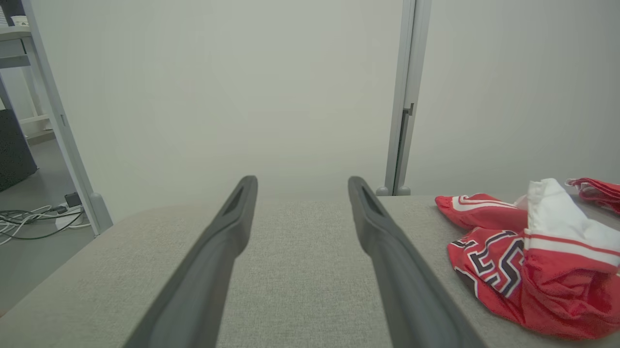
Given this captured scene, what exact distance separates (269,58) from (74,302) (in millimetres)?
591

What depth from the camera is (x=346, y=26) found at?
583 mm

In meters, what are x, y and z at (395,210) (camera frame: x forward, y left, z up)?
(0.414, -0.153, -0.074)

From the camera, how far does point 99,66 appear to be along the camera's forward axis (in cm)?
61.8

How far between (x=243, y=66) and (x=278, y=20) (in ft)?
0.475

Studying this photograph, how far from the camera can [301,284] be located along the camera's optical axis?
267mm

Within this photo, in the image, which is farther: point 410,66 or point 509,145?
point 509,145

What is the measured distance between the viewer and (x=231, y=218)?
0.254 ft

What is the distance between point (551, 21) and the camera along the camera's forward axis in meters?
0.566

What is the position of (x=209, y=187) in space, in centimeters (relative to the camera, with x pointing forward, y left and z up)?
(75.9, 31.9, -6.3)

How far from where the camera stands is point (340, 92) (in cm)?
64.4

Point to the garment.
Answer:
(528, 261)

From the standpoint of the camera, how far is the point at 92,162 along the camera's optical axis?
2.397ft

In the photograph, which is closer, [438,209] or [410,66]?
[438,209]

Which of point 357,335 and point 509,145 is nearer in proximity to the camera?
point 357,335

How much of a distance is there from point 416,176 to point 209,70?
0.678 m

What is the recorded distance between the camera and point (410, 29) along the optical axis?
1.929 ft

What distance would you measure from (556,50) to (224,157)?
973 millimetres
